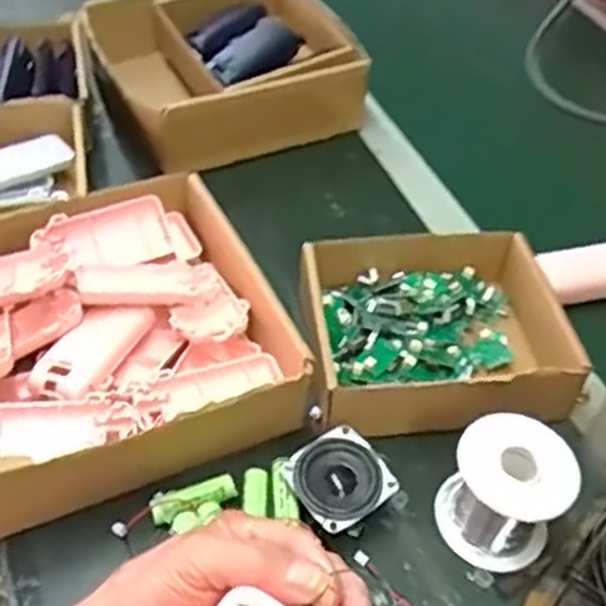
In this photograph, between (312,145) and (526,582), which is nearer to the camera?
(526,582)

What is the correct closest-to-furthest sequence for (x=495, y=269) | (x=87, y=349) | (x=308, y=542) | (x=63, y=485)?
(x=308, y=542), (x=63, y=485), (x=87, y=349), (x=495, y=269)

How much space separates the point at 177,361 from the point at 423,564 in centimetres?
19.7

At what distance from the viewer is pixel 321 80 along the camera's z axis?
0.70m

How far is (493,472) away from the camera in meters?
0.45

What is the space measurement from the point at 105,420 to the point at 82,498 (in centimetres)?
4.7

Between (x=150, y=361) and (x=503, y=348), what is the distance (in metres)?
0.24

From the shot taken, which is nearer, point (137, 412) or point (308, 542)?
point (308, 542)

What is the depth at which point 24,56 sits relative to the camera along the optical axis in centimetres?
71.0

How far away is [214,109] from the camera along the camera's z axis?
662 mm

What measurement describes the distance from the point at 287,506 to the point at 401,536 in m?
0.07

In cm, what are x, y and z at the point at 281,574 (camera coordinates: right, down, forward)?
(-1.0, 11.9, 36.5)

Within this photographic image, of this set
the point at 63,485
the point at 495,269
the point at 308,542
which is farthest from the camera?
the point at 495,269

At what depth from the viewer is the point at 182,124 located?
657 mm

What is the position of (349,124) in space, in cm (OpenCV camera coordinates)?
(4.3, -16.4, 74.3)

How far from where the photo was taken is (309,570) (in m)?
0.37

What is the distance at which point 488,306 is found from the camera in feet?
1.96

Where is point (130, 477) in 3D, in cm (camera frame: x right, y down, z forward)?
(-9.9, 10.0, 47.3)

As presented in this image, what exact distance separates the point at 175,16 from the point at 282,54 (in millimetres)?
127

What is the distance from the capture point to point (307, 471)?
1.561 feet

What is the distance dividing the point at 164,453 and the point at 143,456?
13 millimetres

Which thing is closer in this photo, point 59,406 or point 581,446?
point 59,406

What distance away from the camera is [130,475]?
1.549 ft
